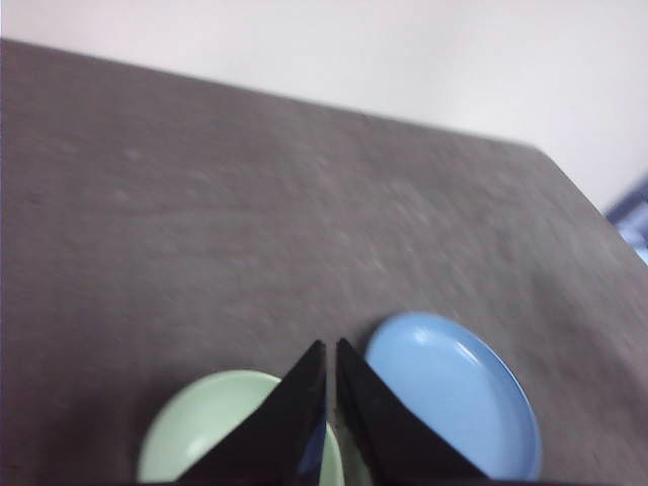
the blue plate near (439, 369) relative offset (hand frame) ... 117 mm right, 233 mm down, 318 mm forward
